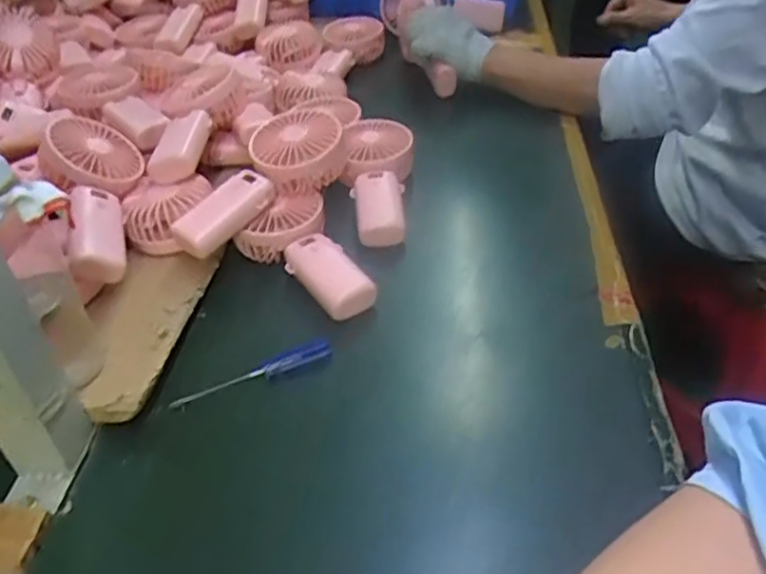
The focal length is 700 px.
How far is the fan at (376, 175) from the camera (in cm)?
70.7
